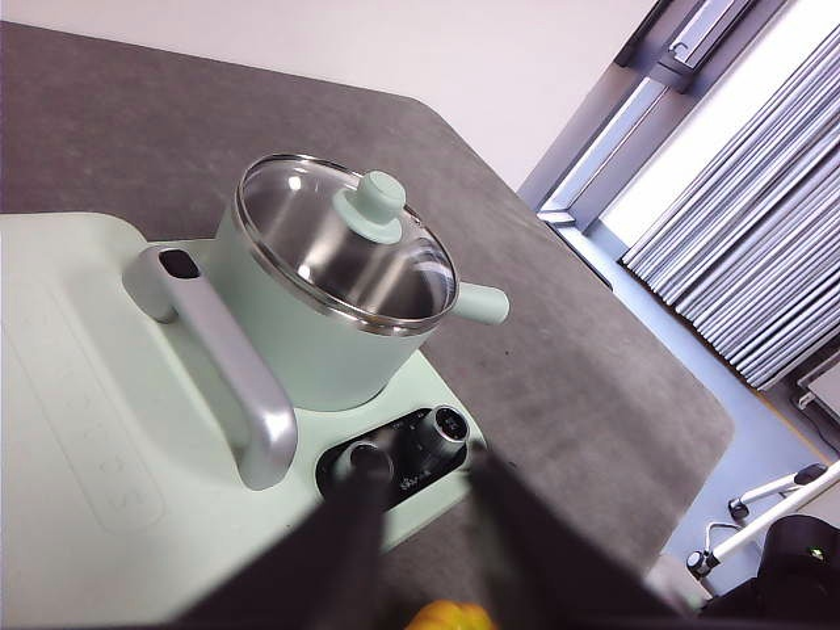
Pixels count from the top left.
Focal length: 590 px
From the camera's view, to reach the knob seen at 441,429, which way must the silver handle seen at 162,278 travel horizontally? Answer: right
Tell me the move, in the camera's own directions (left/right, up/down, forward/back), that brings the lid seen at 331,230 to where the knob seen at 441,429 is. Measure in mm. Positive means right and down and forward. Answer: (+69, +132, +45)
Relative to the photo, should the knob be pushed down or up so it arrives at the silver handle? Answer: up
